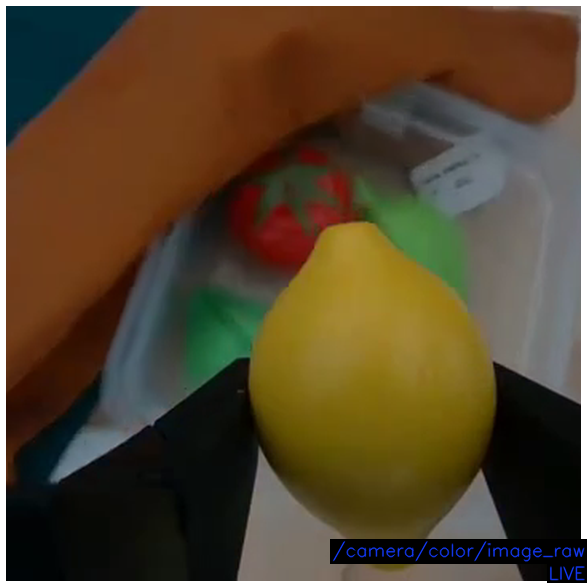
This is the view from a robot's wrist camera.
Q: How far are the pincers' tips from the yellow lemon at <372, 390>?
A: 3.2 cm
